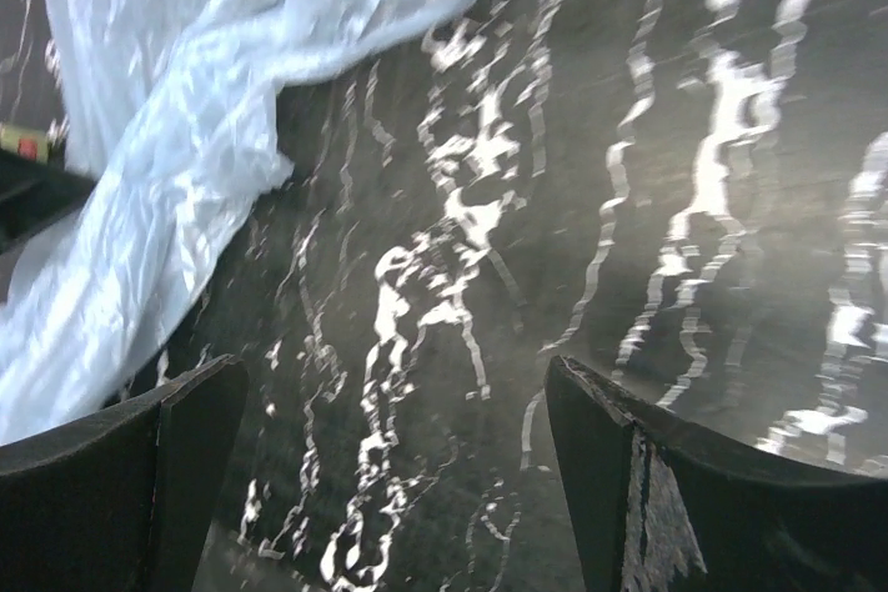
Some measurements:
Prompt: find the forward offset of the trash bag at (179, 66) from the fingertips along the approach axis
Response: 205 mm

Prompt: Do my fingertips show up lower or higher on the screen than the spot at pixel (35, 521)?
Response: higher

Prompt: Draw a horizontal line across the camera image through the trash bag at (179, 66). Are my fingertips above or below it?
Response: below

